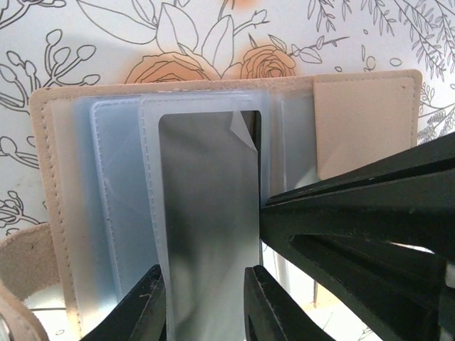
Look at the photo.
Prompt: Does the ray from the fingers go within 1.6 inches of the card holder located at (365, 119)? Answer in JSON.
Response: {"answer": false}

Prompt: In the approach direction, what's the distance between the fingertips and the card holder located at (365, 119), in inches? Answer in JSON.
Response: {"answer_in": 2.2}

